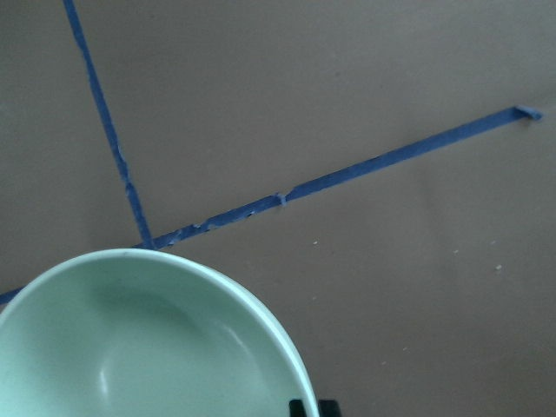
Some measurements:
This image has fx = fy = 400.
I need to know: is the spot at (444, 215) over 6 in from the camera? Yes or no?
Answer:
Yes.
If you measured from the camera, would the green bowl at (148, 348) or the spot at (408, 188) be closer? Reply in plain English.
Answer:
The green bowl at (148, 348), I think.
Estimate how far from the lens the spot at (439, 206) is. Reply in plain English.
Answer:
Roughly 11.3 in from the viewpoint.
What distance separates the spot at (2, 205) from the camera? Reply in plain English.
Answer:
Depth: 15.2 in.
Give the depth of the spot at (389, 236) relative to the camera. Reply in plain English.
Answer:
The spot at (389, 236) sits about 11.7 in away.
which is deeper the spot at (100, 203) or the spot at (505, 311)
Reply in plain English.
Answer:
the spot at (100, 203)
How far is it from the spot at (389, 236) over to the green bowl at (148, 348)? Reply in plain English.
Answer:
That's roughly 7.1 in.
Find the real distance, not the image one, between the spot at (505, 311) and the spot at (2, 205). Reply in plain English.
Answer:
Around 17.5 in.
